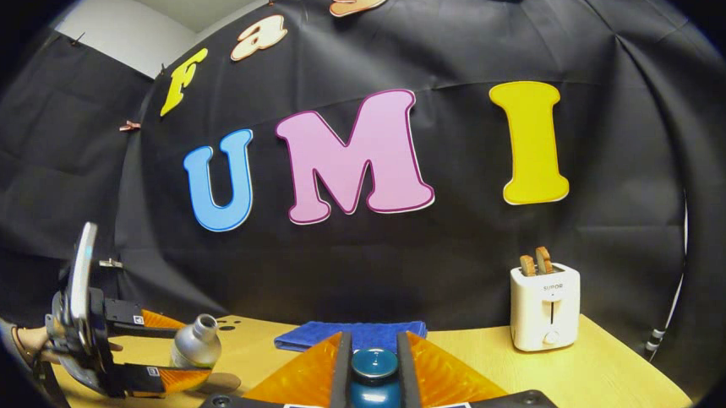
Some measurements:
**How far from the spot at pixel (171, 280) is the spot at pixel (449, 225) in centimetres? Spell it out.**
One hundred seventeen centimetres

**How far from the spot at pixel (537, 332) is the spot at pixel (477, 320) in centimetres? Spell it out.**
Twenty-four centimetres

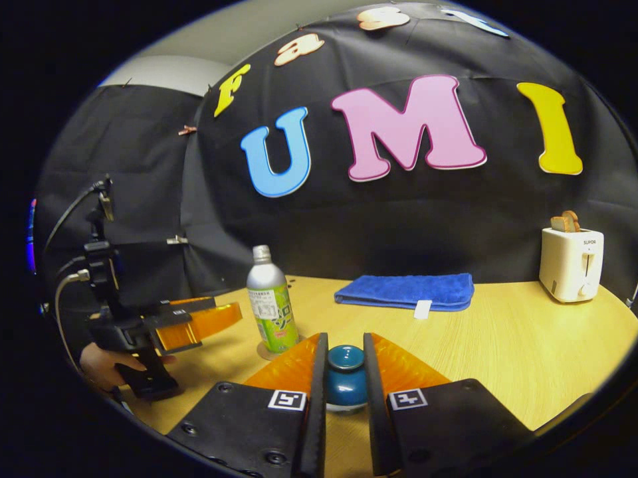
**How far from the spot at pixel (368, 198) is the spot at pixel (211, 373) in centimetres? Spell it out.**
Sixty-two centimetres

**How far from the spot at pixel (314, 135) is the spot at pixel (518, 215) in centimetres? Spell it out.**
Sixty-eight centimetres

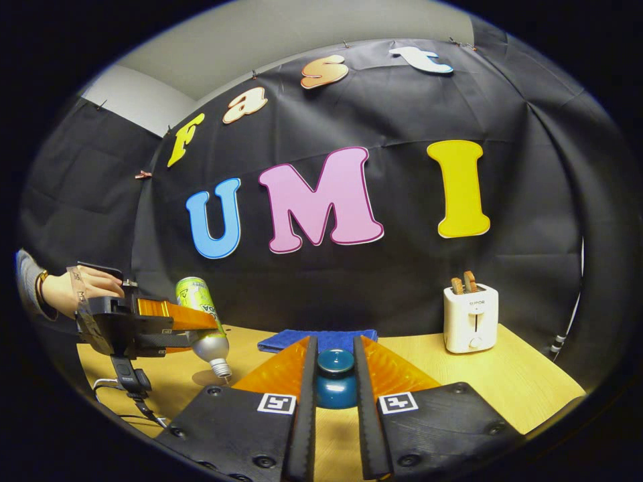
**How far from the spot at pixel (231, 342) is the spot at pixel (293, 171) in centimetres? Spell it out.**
Seventy-six centimetres

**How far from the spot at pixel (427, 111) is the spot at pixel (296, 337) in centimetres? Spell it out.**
Ninety-eight centimetres

